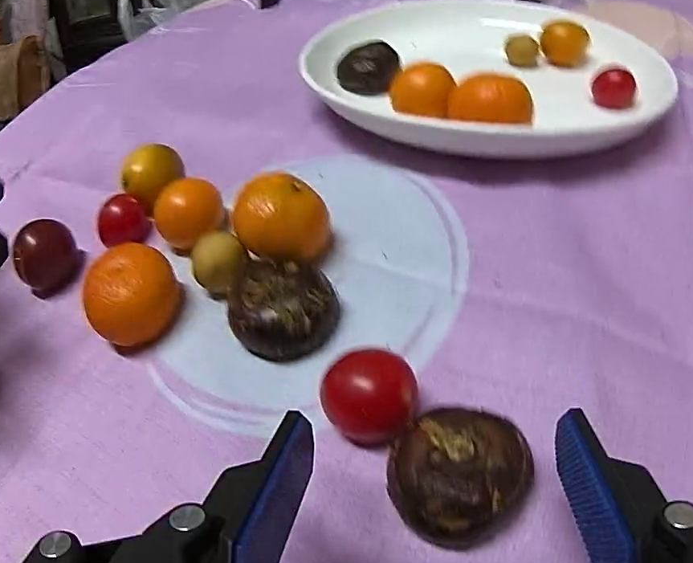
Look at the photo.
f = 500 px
measured depth of the red tomato at (370, 395) - 14.0 cm
depth of the dark brown fruit at (461, 477) - 11.9 cm
point (421, 230) range from camera - 22.0 cm
measured depth of point (59, 106) - 42.9 cm
Euclidean distance point (421, 230) to the red tomato at (370, 395) - 10.1 cm
point (487, 96) z distance from camera - 22.5 cm
Euclidean distance point (487, 96) to the dark brown fruit at (461, 477) - 18.2 cm
viewer distance to point (559, 373) - 15.4 cm
